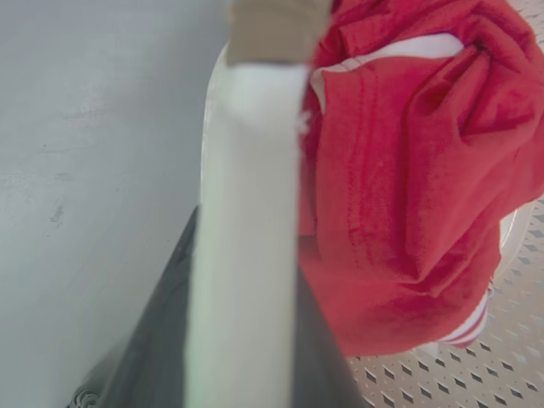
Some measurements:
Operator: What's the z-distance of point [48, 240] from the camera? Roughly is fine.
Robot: 14 inches
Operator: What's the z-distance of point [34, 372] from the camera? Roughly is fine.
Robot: 15 inches
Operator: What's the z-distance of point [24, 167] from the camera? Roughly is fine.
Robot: 12 inches
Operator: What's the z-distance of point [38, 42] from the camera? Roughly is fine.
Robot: 11 inches
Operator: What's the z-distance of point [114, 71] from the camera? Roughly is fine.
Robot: 12 inches
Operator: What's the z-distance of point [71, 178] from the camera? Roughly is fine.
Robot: 13 inches
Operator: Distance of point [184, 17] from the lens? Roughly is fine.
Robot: 12 inches
